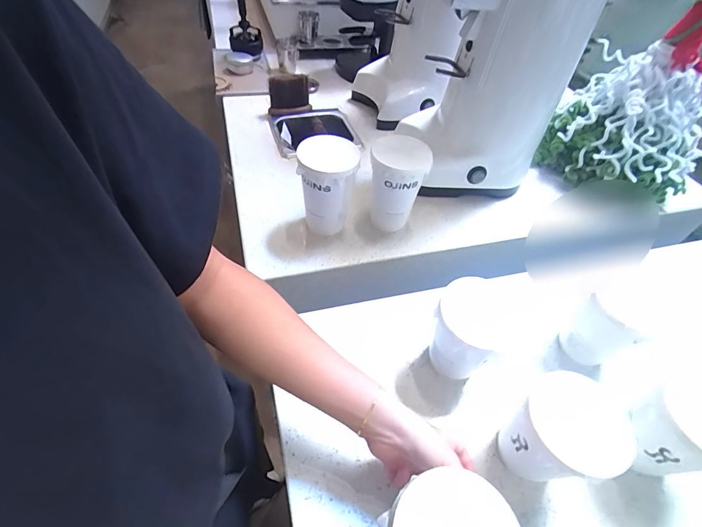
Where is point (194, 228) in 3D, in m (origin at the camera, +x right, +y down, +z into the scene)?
(-0.114, -0.026, 0.266)

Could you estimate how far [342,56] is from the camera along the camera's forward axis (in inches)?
41.47

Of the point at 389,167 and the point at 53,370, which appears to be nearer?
the point at 53,370

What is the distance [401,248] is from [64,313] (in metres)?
0.473

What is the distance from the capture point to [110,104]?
20.0cm

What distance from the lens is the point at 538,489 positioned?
0.381 m

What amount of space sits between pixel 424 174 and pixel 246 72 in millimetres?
612

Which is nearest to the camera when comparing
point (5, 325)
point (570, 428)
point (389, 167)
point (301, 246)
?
point (5, 325)

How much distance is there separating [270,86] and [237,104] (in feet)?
0.290

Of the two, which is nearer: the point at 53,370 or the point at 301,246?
the point at 53,370

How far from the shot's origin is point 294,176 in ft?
2.198

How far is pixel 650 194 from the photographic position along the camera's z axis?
26.31 inches

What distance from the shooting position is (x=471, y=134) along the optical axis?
2.565 ft

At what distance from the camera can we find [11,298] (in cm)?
14.4

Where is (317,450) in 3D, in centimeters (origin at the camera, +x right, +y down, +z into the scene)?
(-3.6, 20.1, 39.2)

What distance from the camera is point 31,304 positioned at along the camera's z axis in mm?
149

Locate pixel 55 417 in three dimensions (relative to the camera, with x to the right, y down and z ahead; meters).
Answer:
(-0.127, 0.066, 0.156)

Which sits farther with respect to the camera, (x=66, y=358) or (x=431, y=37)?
(x=431, y=37)

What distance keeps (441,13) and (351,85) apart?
1.307 ft

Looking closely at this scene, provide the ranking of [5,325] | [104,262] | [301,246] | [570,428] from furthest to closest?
[301,246] → [570,428] → [104,262] → [5,325]

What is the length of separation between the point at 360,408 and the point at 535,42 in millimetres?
584

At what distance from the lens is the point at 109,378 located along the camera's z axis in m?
0.174

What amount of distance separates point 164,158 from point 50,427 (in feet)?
0.546
